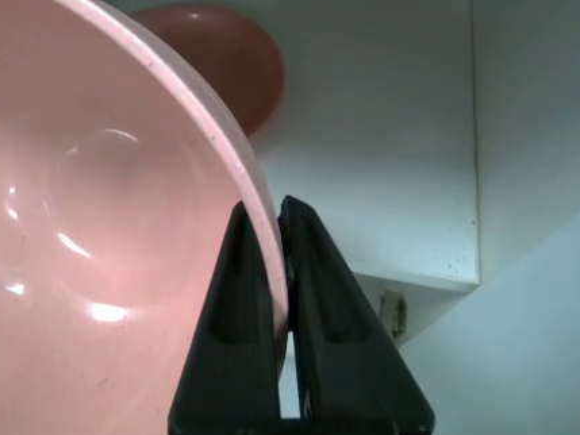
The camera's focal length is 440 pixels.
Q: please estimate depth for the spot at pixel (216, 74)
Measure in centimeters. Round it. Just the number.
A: 34
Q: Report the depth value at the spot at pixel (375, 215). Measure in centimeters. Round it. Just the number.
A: 30
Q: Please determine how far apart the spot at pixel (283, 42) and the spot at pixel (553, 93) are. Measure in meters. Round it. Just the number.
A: 0.20
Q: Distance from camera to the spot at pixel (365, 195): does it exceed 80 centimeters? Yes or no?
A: No
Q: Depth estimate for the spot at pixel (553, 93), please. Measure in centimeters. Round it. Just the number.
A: 23
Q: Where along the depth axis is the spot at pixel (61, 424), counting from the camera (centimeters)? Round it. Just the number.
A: 14
